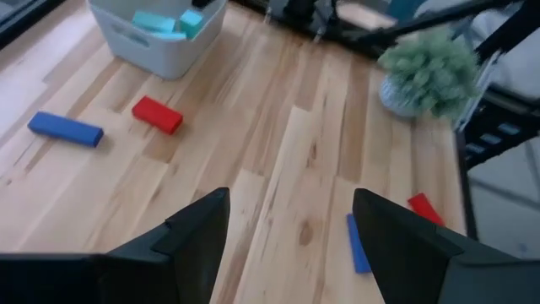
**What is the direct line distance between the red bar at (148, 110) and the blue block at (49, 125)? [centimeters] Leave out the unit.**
11.4

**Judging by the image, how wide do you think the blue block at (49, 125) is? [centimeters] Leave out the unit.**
2.7

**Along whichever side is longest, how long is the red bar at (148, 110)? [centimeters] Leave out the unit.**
6.4

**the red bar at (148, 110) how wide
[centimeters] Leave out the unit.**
3.1

